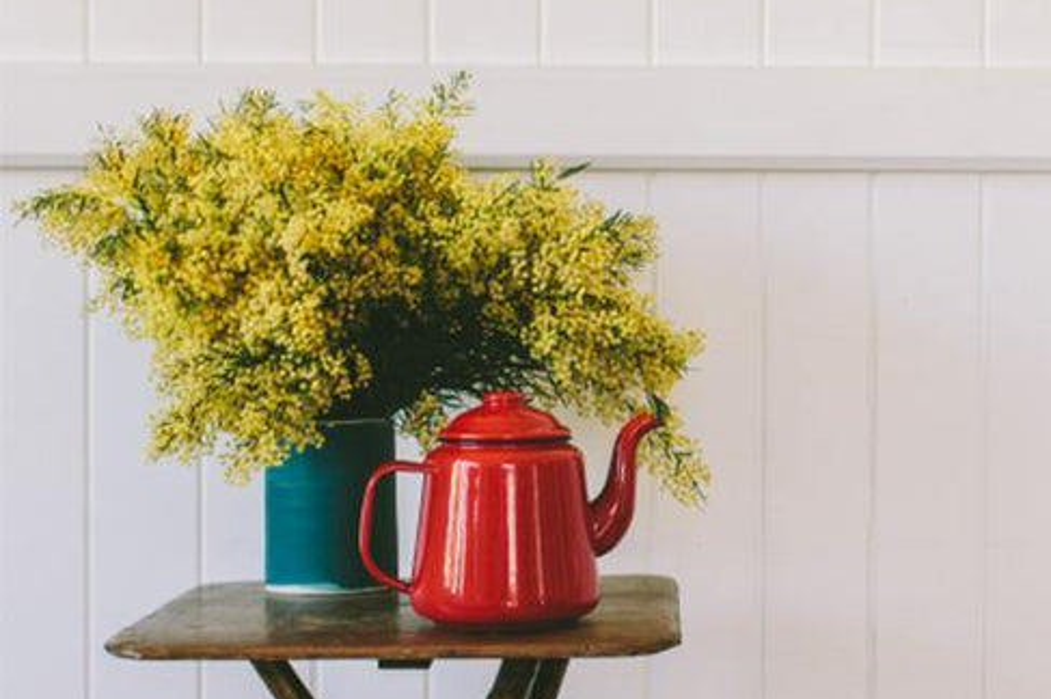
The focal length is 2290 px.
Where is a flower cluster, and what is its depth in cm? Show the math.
Location: (363, 277)
Opposite edges: (26, 212), (700, 341)
Apparent span = √((700 - 26)² + (341 - 212)²) = 686 px
Actual span ≈ 52.9 cm
Distance from the camera = focal length · actual span / apparent span = 2290 · 52.9 / 686 = 176.6 cm
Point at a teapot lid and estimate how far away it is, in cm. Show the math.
Location: (506, 421)
Opposite edges: (441, 432), (562, 423)
Apparent span = √((562 - 441)² + (432 - 423)²) = 121 px
Actual span ≈ 9.2 cm
Distance from the camera = focal length · actual span / apparent span = 2290 · 9.2 / 121 = 174.1 cm
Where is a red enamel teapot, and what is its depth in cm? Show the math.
Location: (510, 518)
Opposite edges: (396, 587), (659, 423)
Apparent span = √((659 - 396)² + (587 - 423)²) = 310 px
Actual span ≈ 23.3 cm
Distance from the camera = focal length · actual span / apparent span = 2290 · 23.3 / 310 = 172.1 cm
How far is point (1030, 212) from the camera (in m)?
2.096
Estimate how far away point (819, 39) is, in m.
2.088
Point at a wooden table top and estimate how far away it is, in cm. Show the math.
Location: (387, 628)
Opposite edges: (106, 646), (676, 624)
Apparent span = √((676 - 106)² + (646 - 624)²) = 570 px
Actual span ≈ 43.0 cm
Distance from the camera = focal length · actual span / apparent span = 2290 · 43.0 / 570 = 172.8 cm
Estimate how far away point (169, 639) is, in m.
1.704
